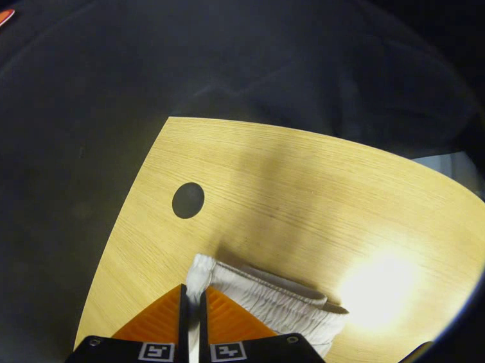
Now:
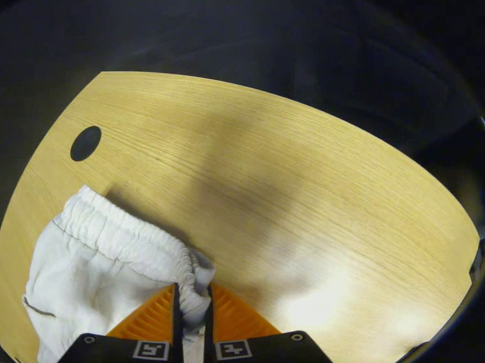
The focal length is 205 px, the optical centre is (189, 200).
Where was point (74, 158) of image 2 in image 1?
[179, 215]
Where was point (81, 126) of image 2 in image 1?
[175, 182]
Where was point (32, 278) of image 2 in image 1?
hidden
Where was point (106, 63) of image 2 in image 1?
[171, 108]
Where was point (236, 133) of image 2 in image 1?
[333, 185]
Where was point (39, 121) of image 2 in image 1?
[123, 175]
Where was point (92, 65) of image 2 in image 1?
[159, 112]
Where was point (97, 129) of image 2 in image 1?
[196, 186]
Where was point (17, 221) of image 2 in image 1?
[118, 273]
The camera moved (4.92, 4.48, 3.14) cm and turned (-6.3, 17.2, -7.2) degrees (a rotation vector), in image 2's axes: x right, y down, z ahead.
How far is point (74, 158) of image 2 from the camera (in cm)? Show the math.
Same point in image 1: (179, 215)
Lens distortion: too large to triangulate
Estimated depth: about 22.0 cm
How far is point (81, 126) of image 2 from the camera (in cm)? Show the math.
Same point in image 1: (175, 182)
Lens distortion: too large to triangulate
Estimated depth: about 23.6 cm
